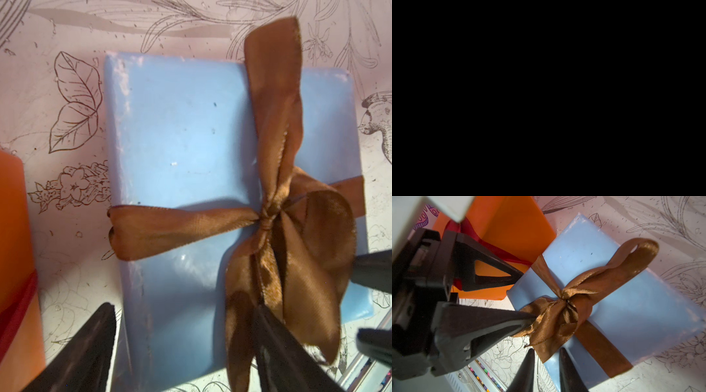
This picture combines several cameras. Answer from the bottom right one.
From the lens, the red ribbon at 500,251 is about 0.16 metres away.
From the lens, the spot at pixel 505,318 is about 0.09 metres away.
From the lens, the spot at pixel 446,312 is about 0.06 metres away.
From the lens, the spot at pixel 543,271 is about 0.13 metres away.
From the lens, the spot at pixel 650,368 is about 0.14 metres away.
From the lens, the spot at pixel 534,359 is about 0.09 metres away.
